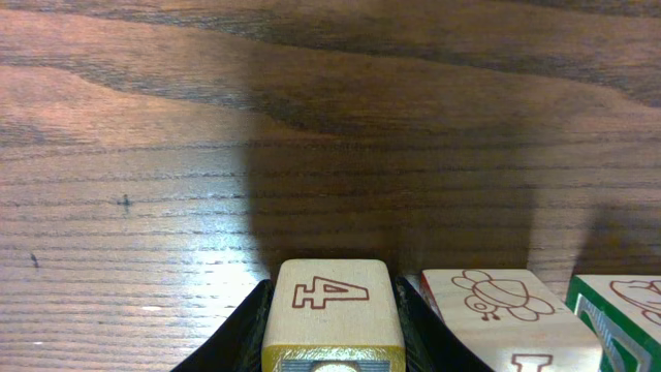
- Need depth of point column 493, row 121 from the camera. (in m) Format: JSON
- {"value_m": 0.085}
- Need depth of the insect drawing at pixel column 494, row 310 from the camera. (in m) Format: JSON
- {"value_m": 0.078}
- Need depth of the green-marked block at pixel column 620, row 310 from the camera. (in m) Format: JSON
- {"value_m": 0.079}
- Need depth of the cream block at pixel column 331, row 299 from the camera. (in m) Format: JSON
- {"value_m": 0.081}
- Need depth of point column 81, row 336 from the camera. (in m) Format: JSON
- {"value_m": 0.110}
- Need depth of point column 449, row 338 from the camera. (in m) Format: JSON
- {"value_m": 0.064}
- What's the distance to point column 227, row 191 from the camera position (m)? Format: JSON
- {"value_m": 0.093}
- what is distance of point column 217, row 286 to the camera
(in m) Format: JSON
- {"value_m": 0.102}
